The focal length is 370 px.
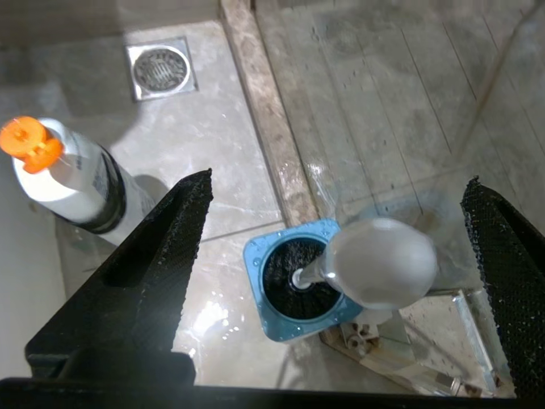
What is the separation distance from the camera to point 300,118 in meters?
0.530

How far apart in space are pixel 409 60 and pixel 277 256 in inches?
17.94

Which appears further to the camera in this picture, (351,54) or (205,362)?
(351,54)

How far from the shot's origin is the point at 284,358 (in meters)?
0.495

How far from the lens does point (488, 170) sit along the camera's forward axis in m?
0.570

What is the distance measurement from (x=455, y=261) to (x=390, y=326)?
248 millimetres

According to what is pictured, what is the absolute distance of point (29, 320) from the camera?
1.373ft

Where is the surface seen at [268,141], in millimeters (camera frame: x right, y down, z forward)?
(-5, -91, 526)

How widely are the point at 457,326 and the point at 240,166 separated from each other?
1.356 feet

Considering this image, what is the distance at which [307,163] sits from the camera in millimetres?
515

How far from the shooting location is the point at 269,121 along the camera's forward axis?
1.745ft

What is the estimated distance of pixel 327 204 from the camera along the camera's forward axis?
0.515 meters

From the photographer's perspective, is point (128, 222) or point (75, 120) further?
point (75, 120)

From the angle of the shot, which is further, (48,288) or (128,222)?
(48,288)

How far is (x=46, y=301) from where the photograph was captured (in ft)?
1.500

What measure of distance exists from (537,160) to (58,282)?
2.474 ft

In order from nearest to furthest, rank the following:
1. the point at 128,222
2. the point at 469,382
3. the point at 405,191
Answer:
the point at 469,382 → the point at 128,222 → the point at 405,191

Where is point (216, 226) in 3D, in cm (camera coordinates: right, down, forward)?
(-8.0, 3.2, 53.4)

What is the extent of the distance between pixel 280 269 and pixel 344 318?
0.260 feet

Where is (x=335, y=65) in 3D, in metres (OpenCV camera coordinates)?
(0.107, -0.233, 0.604)

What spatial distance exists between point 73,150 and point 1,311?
0.199 meters

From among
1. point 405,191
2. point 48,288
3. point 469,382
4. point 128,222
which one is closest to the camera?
point 469,382

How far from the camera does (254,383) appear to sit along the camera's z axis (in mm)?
489
